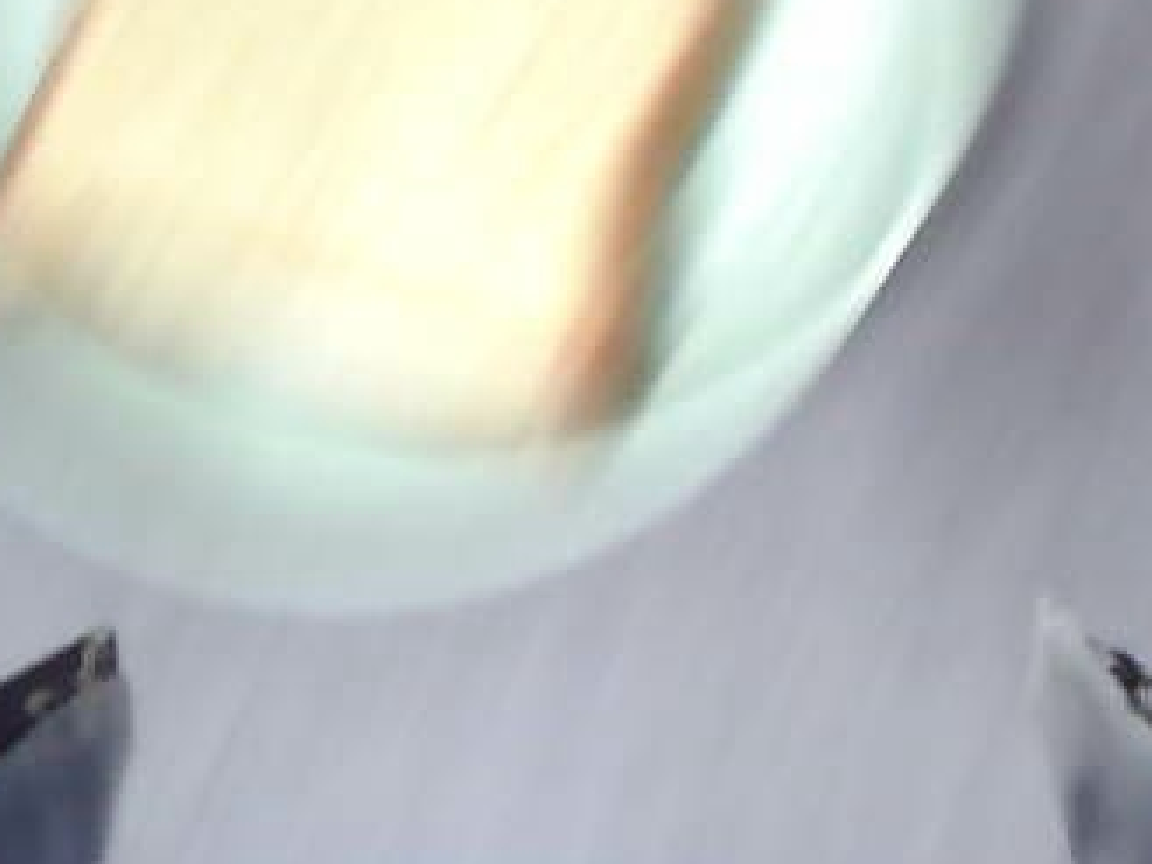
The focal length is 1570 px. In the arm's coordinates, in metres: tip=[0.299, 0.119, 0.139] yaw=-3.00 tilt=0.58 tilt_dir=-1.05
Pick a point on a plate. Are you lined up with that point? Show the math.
Plate: at (919, 204)
Going straight down, the gripper lands at: (774, 656)
Gap right in the picture ~ 0.026 m
Gap up in the picture ~ 0.066 m
Picture right, in the arm's axes = (cos(yaw), sin(yaw)) = (cos(-3.00), sin(-3.00)) = (-0.990, -0.141)
Picture up, in the arm's axes = (-sin(yaw), cos(yaw)) = (0.141, -0.990)
Move = gap right * picture right + gap up * picture up = 0.026 * (-0.990, -0.141) + 0.066 * (0.141, -0.990) = (-0.016, -0.069) m
New position = tip + move = (0.299, 0.119) + (-0.016, -0.069) = (0.283, 0.050) m
Distance to move = sqrt((-0.016)**2 + (-0.069)**2) = 0.071 m
Lined up (within 0.02 m)? 0.071 >= 0.02, so no
